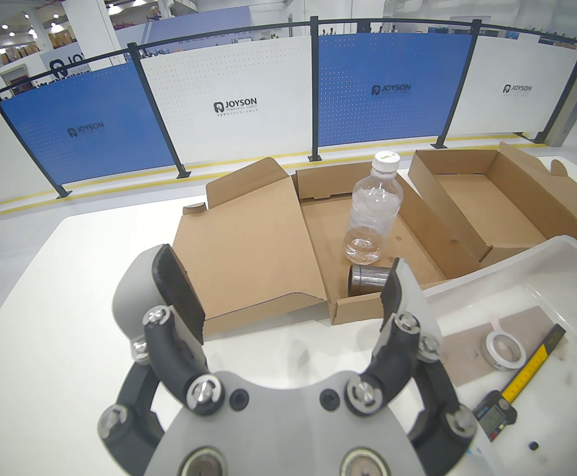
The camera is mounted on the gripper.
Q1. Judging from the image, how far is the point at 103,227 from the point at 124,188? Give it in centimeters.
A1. 221 centimeters

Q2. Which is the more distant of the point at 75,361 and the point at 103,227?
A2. the point at 103,227

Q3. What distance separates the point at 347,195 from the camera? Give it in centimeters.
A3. 50 centimeters

